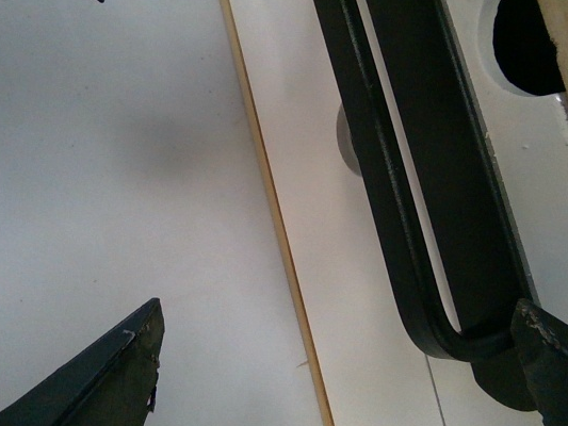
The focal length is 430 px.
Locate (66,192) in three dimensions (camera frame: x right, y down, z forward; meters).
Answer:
(-0.119, -0.011, 0.234)

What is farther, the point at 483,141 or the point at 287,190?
the point at 287,190

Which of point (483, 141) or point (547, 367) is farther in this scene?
point (483, 141)

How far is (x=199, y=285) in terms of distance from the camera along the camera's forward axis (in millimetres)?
251

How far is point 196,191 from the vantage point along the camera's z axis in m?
0.262

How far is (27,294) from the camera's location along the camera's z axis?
0.216 meters

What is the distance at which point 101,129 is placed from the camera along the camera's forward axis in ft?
0.813

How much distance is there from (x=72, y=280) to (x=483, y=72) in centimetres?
21.3

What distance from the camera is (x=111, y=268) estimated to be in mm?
234

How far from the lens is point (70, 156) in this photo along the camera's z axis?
0.782 ft

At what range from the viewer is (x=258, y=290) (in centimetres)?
26.5

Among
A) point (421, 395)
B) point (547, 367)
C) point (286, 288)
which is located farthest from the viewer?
point (286, 288)

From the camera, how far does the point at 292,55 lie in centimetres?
21.8

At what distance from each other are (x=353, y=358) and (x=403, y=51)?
15.3cm

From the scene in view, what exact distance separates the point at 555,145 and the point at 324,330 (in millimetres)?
164

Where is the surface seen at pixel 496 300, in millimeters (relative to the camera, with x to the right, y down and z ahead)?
(61, 25, 120)

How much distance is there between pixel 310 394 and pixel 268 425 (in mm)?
32

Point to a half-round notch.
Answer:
(524, 41)
